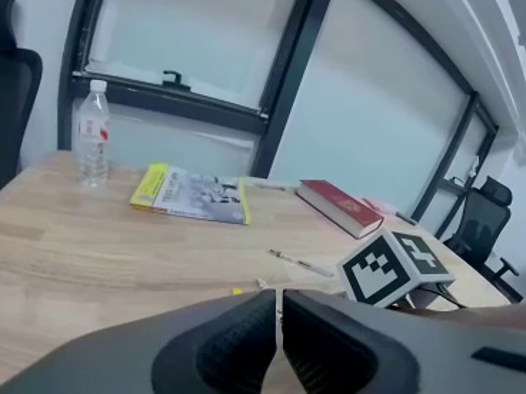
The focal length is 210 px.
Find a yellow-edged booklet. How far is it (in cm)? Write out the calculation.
Pixel: (172, 192)
Opposite edges: (140, 183), (246, 204)
Size in the image = sqrt((246 - 140)**2 + (204 - 183)**2) = 108 px
Actual size ~ 26.5 cm
Distance = focal length * actual size / size in the image = 210 * 26.5 / 108 = 51.5 cm
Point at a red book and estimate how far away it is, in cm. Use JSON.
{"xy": [343, 209], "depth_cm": 64.1}
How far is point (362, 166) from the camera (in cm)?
141.6
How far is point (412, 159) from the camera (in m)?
1.59
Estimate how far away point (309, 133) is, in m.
1.17
